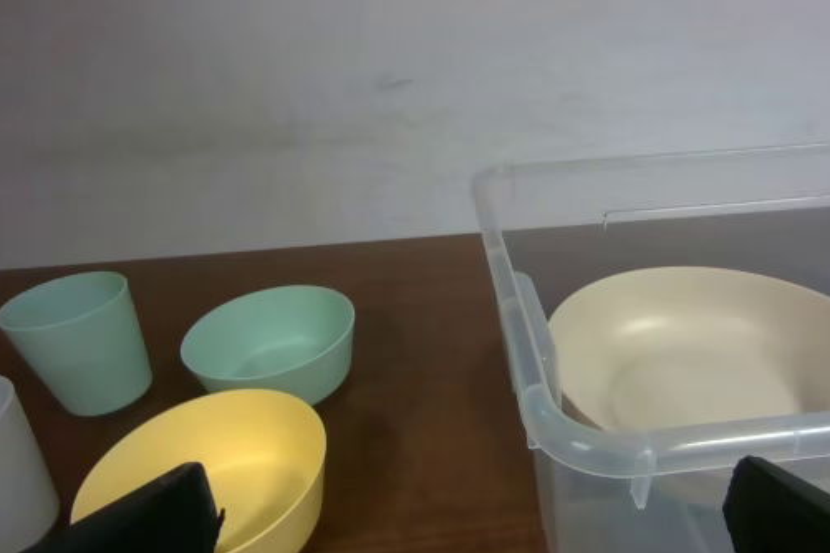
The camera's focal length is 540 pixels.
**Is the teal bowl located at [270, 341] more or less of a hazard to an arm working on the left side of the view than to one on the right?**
More.

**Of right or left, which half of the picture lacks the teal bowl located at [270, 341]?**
Right.

